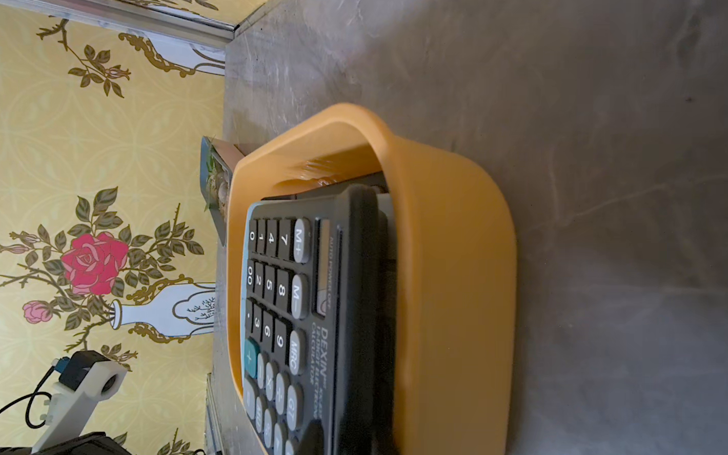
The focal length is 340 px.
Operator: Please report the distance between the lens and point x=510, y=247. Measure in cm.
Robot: 14
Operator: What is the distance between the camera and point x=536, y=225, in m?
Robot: 0.14
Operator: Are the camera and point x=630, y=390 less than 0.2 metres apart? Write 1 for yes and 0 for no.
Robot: 1
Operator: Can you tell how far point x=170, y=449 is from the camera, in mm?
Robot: 851
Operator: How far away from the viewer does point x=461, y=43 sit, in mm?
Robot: 172
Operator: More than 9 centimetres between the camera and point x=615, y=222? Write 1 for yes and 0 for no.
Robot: 1
